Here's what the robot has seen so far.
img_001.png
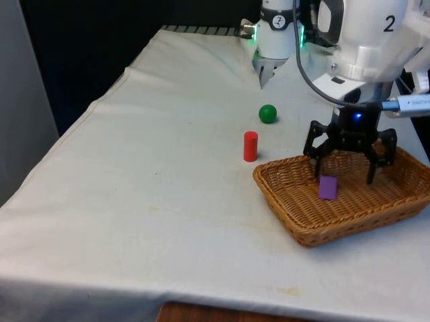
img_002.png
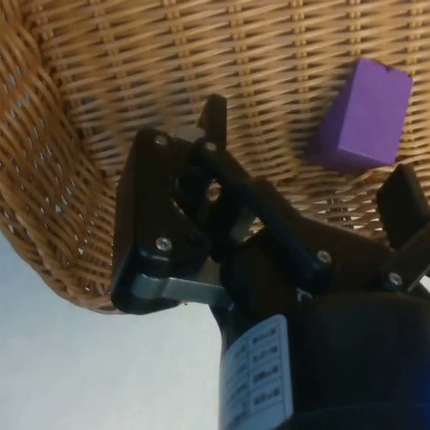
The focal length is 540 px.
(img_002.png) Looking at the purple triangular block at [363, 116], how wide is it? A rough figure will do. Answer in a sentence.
Side to side, the width of the purple triangular block at [363, 116] is about 4 cm.
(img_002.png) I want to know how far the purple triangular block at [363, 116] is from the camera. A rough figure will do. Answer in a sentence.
The camera sees the purple triangular block at [363, 116] at a depth of 25 cm.
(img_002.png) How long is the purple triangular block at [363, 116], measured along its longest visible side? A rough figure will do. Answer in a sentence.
Measured along its longest side, the purple triangular block at [363, 116] is about 5 cm.
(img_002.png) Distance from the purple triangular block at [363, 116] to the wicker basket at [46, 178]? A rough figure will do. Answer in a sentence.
The direct distance between the wicker basket at [46, 178] and the purple triangular block at [363, 116] works out to 15 cm.
